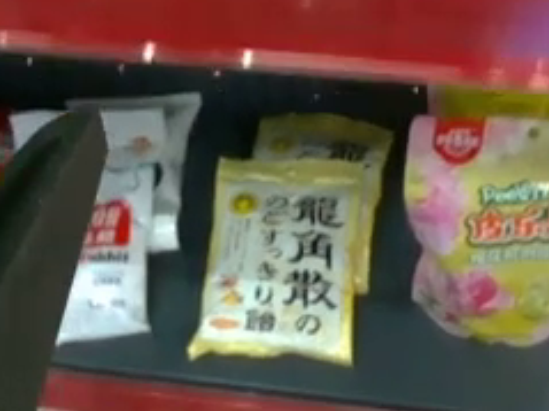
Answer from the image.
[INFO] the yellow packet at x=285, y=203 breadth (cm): 12.3
